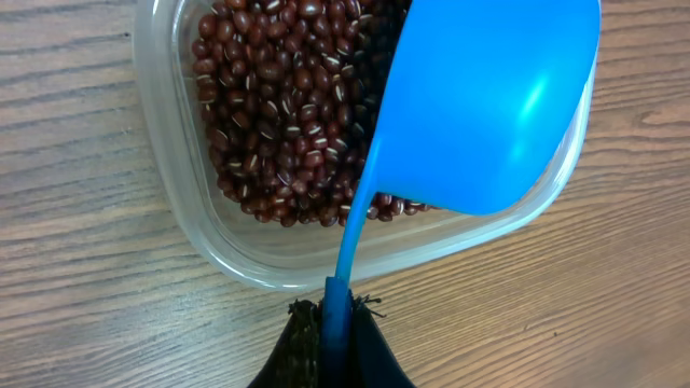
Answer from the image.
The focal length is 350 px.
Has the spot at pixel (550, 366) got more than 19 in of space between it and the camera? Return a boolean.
false
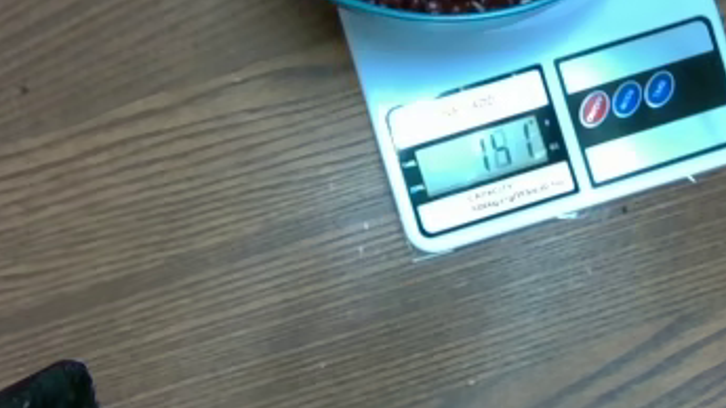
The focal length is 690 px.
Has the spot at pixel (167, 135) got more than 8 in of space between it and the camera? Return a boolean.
true
